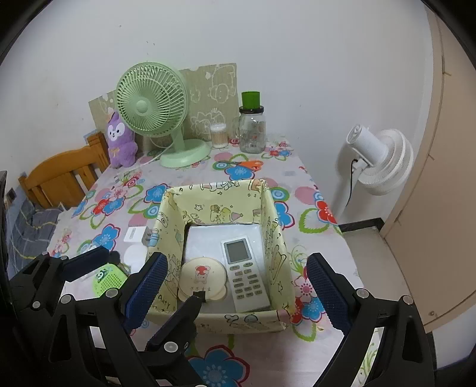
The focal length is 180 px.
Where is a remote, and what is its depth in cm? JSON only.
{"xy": [247, 286], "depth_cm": 21.9}
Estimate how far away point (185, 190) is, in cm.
27.5
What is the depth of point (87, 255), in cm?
11.5
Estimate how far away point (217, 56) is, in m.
0.448
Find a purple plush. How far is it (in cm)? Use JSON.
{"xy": [123, 148], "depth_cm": 52.7}
